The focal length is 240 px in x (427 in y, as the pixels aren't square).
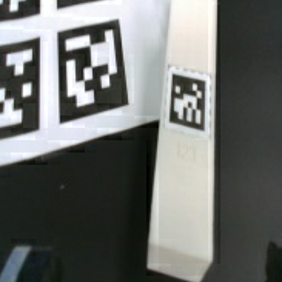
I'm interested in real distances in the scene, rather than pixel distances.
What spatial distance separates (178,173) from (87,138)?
70 millimetres

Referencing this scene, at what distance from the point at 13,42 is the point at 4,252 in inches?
3.65

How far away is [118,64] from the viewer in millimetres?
184

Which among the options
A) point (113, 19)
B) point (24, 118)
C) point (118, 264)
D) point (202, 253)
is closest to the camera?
point (202, 253)

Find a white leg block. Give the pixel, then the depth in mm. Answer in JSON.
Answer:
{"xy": [185, 138], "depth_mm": 132}

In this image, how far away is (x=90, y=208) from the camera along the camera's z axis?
0.497 feet

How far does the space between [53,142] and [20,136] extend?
22 millimetres

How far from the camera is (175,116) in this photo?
13.6 centimetres

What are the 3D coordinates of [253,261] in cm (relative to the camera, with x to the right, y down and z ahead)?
(6.6, 4.0, 14.1)

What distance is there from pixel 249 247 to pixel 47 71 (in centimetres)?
15.3

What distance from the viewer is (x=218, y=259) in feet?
0.466

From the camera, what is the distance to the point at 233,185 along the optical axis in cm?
15.5

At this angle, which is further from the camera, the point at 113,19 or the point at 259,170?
the point at 113,19

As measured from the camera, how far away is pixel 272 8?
20.0 cm

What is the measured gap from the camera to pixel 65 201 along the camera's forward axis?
6.03 inches

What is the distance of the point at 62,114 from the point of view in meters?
0.171

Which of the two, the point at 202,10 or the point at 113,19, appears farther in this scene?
the point at 113,19

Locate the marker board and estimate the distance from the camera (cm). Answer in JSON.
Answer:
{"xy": [51, 61], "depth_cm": 18.5}

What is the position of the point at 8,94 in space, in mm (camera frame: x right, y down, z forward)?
(-94, -18, 176)
